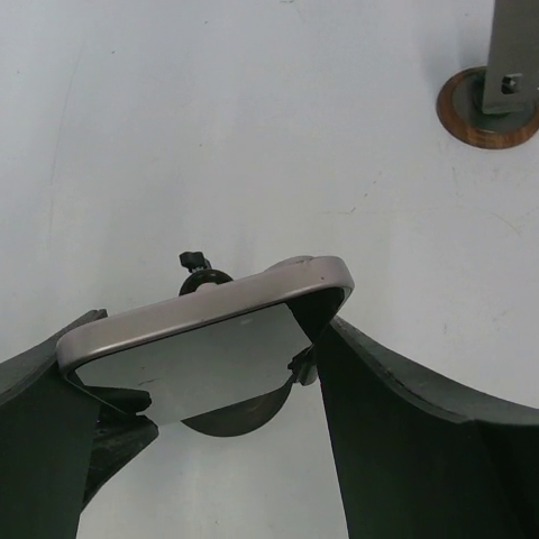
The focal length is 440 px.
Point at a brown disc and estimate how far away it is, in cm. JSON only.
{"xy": [491, 131], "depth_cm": 39.7}
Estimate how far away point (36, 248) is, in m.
0.423
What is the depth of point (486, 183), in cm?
39.0
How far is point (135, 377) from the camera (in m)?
0.120
